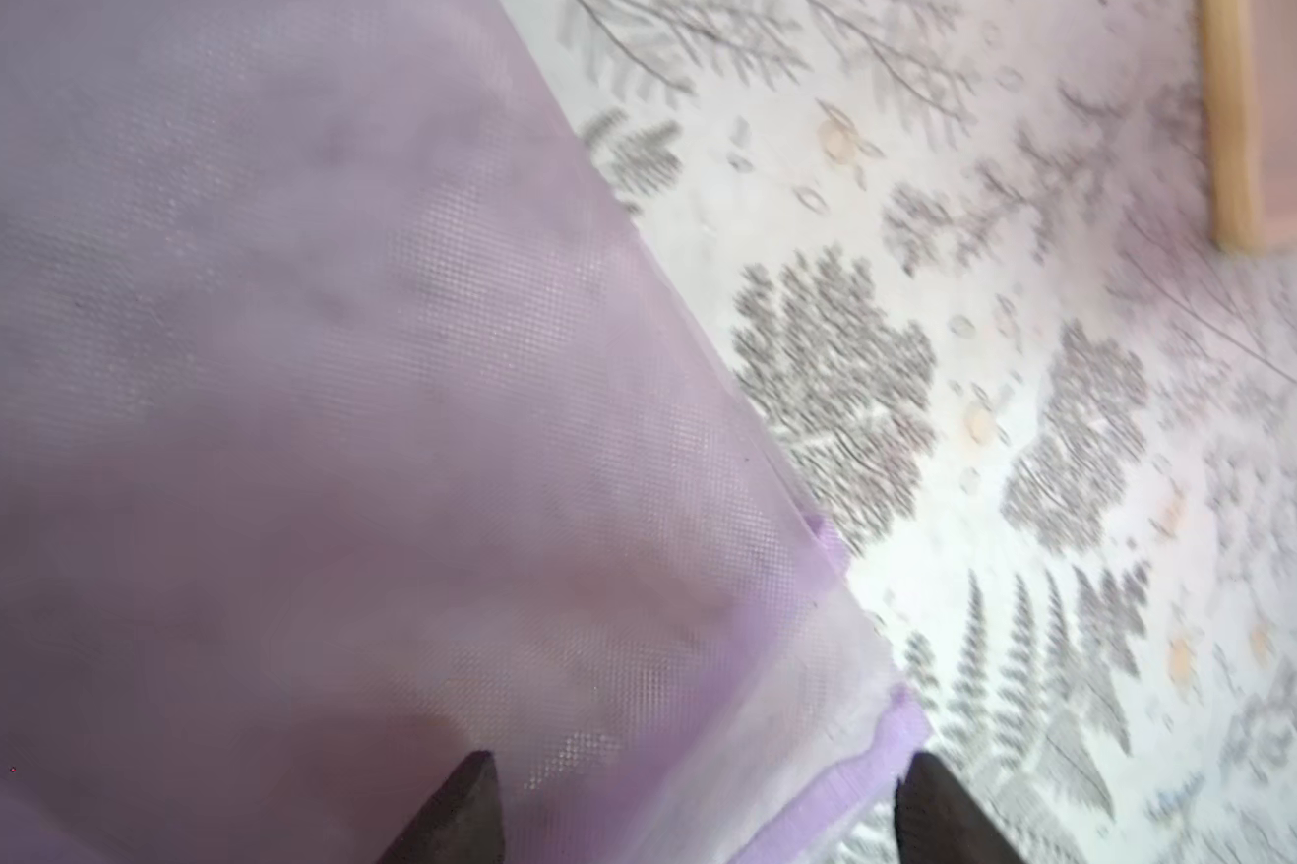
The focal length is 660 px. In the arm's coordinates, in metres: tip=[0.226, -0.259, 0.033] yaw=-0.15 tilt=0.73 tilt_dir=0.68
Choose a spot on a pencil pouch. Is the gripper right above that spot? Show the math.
Pencil pouch: at (196, 302)
Going straight down, the gripper lands at: (647, 722)
Gap right in the image ≈ -0.064 m
Gap up in the image ≈ 0.062 m
Image right, in the arm's axes = (cos(yaw), sin(yaw)) = (cos(-0.15), sin(-0.15)) = (0.989, -0.149)
Image up, in the arm's axes = (-sin(yaw), cos(yaw)) = (0.149, 0.989)
Move = gap right × image right + gap up × image up = -0.064 × (0.989, -0.149) + 0.062 × (0.149, 0.989) = (-0.054, 0.071) m
Target = tip + move = (0.226, -0.259) + (-0.054, 0.071) = (0.172, -0.188) m
Length of the move = √((-0.054)² + 0.071²) = 0.089 m
Lined up (within 0.02 m)? 0.089 ≥ 0.02, so no
